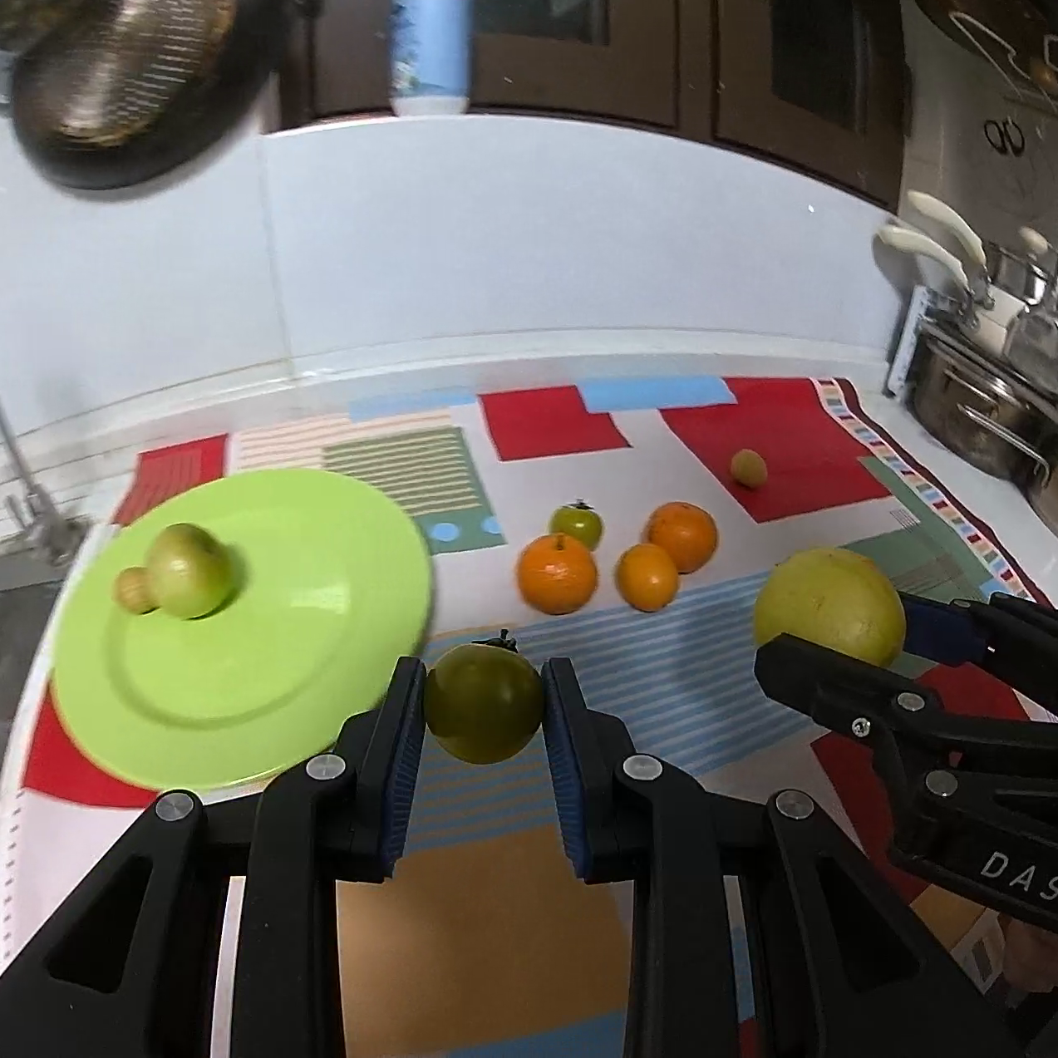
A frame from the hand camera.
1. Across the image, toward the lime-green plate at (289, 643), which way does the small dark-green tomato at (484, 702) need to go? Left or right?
left
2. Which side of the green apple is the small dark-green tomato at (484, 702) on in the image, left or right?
right
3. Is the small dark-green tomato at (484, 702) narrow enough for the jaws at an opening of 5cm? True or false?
true
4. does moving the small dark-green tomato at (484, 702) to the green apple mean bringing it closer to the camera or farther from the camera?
farther
